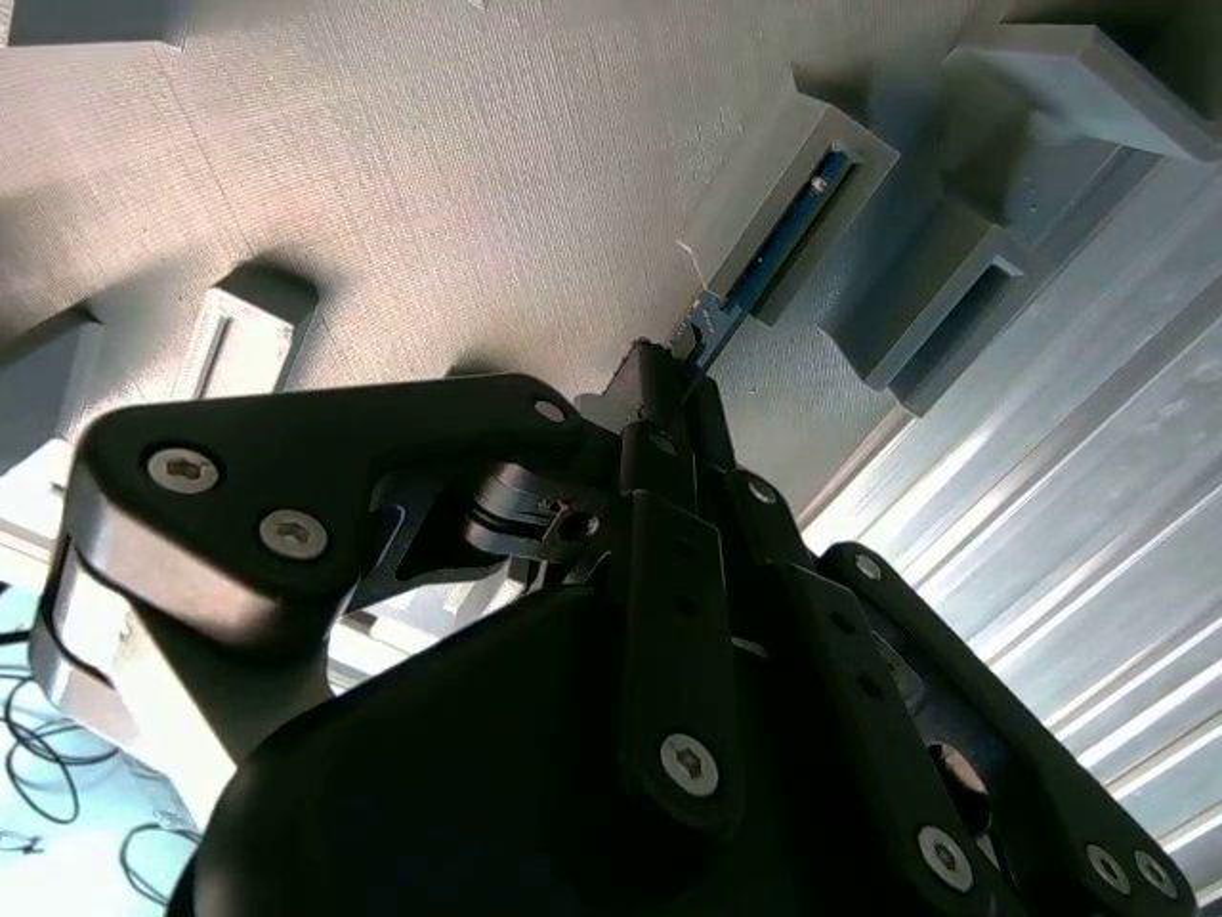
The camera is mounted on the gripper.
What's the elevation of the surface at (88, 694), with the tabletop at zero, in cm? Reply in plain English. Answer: The surface at (88, 694) is 9.2 cm above the tabletop.
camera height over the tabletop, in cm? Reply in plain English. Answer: The camera is 15.2 cm above the tabletop.
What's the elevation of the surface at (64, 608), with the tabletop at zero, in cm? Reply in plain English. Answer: The surface at (64, 608) is 9.0 cm above the tabletop.
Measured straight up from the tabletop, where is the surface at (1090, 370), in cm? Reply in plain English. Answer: The surface at (1090, 370) is 0.0 cm above the tabletop.
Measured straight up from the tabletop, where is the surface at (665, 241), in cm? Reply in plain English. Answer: The surface at (665, 241) is 0.0 cm above the tabletop.
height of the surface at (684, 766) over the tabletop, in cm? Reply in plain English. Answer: Relative to the tabletop, the height of the surface at (684, 766) is 11.0 cm.
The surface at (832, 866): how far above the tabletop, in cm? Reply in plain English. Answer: The surface at (832, 866) is 11.2 cm above the tabletop.
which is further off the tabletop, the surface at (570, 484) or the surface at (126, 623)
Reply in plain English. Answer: Of the surface at (570, 484) and the surface at (126, 623), the surface at (126, 623) is higher.
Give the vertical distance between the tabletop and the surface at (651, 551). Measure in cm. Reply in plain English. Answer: Relative to the tabletop, the height of the surface at (651, 551) is 7.9 cm.
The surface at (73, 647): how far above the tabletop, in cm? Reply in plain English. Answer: Relative to the tabletop, the height of the surface at (73, 647) is 9.1 cm.
